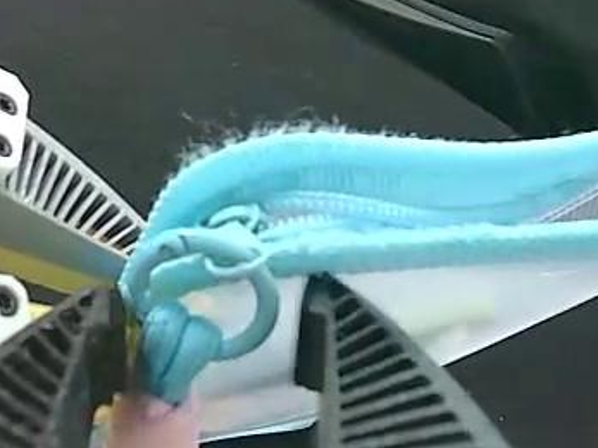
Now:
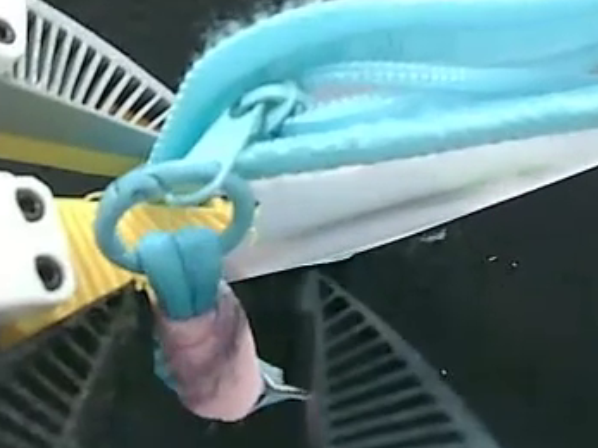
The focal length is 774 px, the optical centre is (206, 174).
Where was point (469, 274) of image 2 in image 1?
hidden
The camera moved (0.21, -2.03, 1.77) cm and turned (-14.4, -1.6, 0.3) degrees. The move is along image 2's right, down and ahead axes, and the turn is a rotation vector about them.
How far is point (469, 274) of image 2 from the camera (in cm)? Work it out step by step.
Match in image 1: hidden, so can't triangulate
Estimated depth ≈ 31.5 cm
